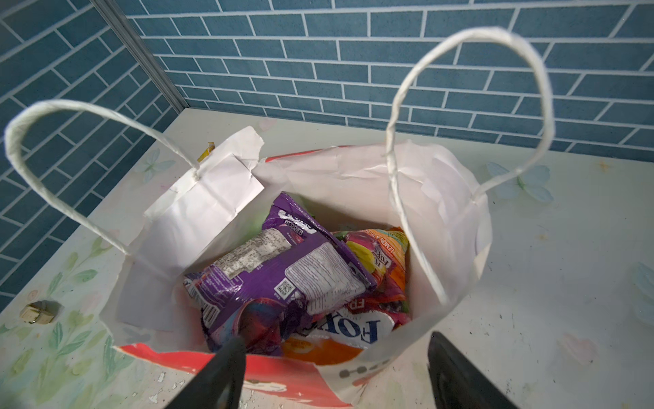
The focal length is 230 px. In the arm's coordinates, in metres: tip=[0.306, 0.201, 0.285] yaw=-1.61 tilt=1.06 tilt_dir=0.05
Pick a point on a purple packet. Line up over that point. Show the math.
Purple packet: at (284, 278)
Where the gripper would land: (353, 362)
Gap right in the picture ≈ -0.046 m
Gap up in the picture ≈ 0.050 m
Picture right, in the arm's axes = (cos(yaw), sin(yaw)) = (cos(-1.61), sin(-1.61)) = (-0.039, -0.999)
Picture up, in the arm's axes = (-sin(yaw), cos(yaw)) = (0.999, -0.039)
Move = gap right · picture right + gap up · picture up = -0.046 · (-0.039, -0.999) + 0.050 · (0.999, -0.039) = (0.052, 0.044) m
New position = tip + move = (0.306, 0.201) + (0.052, 0.044) = (0.358, 0.245) m
Length of the move = √(0.052² + 0.044²) = 0.068 m
Lined up before the move (within 0.02 m)? 0.068 ≥ 0.02, so no
